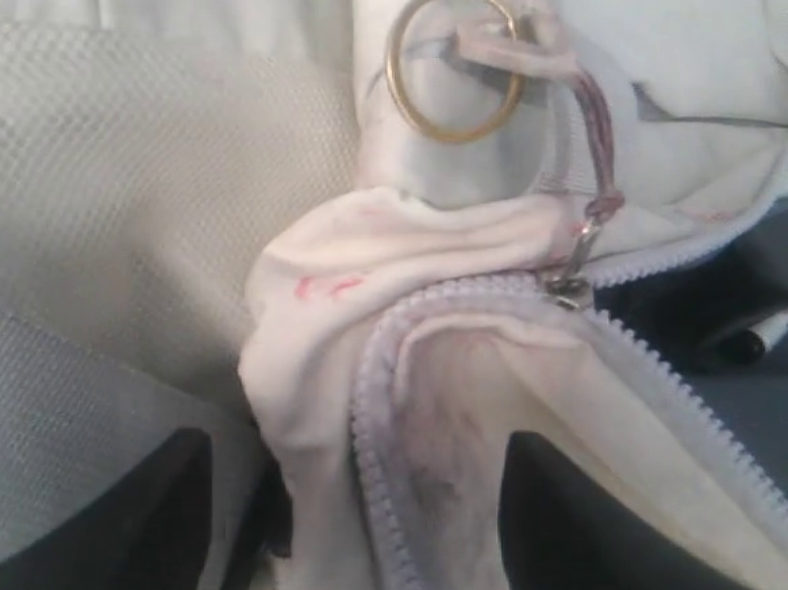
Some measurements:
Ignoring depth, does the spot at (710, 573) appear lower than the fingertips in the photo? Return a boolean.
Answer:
True.
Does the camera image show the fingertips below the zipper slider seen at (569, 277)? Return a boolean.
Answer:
True.
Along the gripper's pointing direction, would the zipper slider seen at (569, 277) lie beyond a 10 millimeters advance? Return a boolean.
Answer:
True
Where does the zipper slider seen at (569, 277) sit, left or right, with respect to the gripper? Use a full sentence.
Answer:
To center on the zipper slider seen at (569, 277), the arm must translate right.
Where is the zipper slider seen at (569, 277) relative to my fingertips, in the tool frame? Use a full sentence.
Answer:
It's 42 millimeters right, 28 millimeters up and 25 millimeters forward in the gripper's frame.
